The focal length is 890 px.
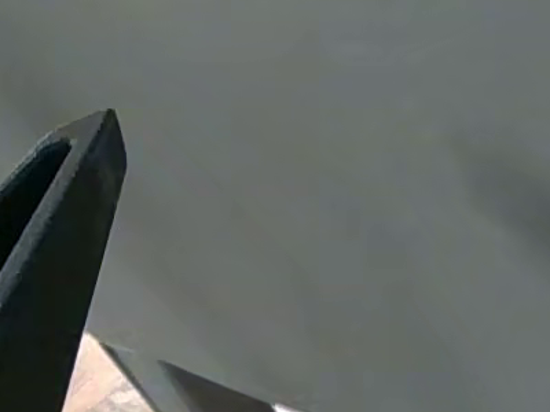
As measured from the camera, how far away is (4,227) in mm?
104

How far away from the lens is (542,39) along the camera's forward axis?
15.0 centimetres

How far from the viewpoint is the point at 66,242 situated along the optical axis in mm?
107

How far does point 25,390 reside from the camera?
0.307 feet

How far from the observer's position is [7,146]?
0.322 meters

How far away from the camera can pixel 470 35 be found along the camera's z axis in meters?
0.160

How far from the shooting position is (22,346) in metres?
0.094

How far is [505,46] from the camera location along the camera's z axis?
157mm
